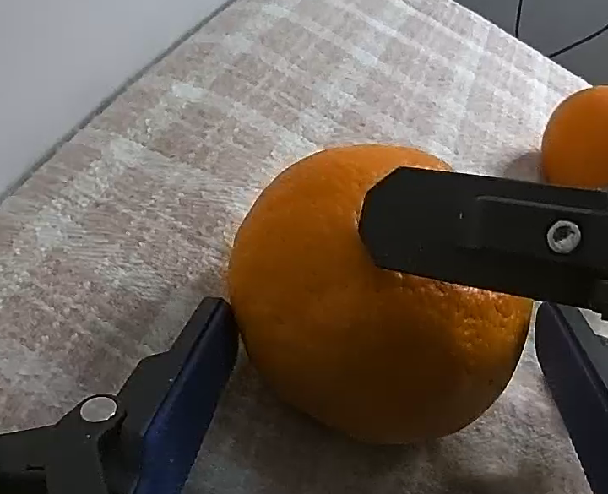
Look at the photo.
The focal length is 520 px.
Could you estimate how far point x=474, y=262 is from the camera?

79 millimetres

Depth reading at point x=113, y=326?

127 millimetres

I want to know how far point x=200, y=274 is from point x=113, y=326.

30 millimetres

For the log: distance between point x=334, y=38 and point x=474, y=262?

186 millimetres

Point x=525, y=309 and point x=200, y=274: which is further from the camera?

point x=200, y=274

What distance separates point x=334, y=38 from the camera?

234 millimetres

